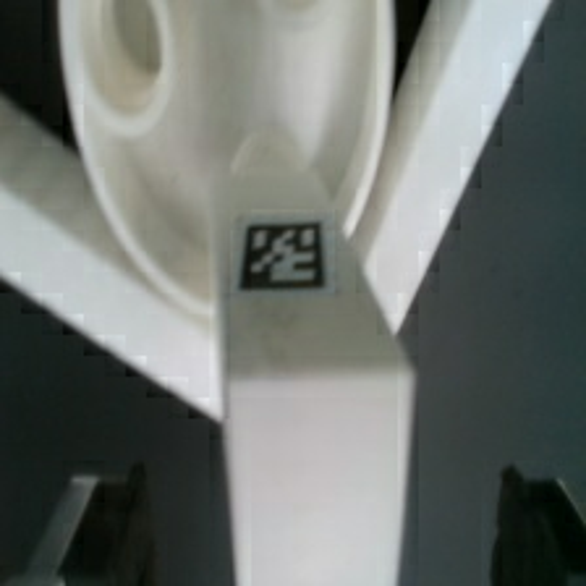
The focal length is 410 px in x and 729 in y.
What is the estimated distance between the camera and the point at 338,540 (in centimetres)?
9.0

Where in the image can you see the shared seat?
[158,119]

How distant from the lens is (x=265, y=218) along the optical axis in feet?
0.38

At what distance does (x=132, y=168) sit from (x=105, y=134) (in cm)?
1.4

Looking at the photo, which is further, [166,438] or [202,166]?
[166,438]

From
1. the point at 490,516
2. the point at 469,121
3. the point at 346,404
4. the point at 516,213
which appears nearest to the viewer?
the point at 346,404

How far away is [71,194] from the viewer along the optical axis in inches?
6.23

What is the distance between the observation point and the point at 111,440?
0.21m

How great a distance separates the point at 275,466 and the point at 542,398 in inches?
7.10

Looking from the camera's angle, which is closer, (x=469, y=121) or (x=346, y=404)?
(x=346, y=404)

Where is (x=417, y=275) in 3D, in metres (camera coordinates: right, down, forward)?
(0.045, -0.003, 0.153)

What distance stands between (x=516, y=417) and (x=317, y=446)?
17.1cm

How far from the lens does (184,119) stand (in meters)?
0.16

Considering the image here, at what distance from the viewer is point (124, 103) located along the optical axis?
5.53 inches

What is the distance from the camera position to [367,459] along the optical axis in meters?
0.08

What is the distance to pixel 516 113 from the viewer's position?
0.17 meters

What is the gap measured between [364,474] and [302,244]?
38 millimetres

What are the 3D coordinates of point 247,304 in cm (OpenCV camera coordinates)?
(-1.1, 0.2, 9.3)
